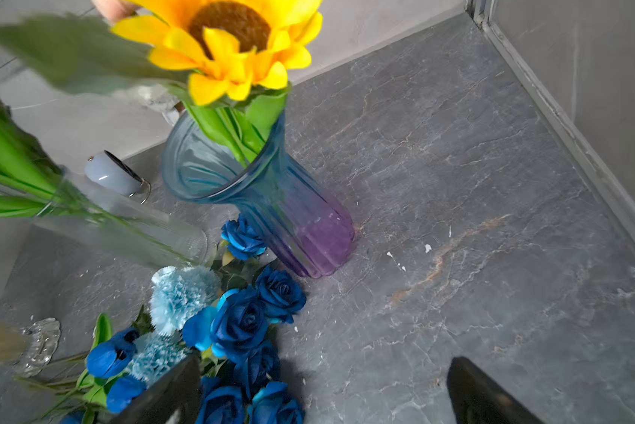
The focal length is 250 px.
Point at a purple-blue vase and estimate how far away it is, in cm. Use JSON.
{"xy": [283, 216], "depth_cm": 23.1}
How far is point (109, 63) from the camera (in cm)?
7.6
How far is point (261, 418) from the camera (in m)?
0.252
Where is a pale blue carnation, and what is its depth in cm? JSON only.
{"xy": [185, 287], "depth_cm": 29.9}
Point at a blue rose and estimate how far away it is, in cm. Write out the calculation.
Location: (275, 411)
Endpoints: (249, 415), (303, 415)
Apparent size = 303 − 249 = 54 px
True size ≈ 5.8 cm
Distance = focal length × true size ÷ apparent size = 250 × 5.8 ÷ 54 = 26.9 cm
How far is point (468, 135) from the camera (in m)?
0.362
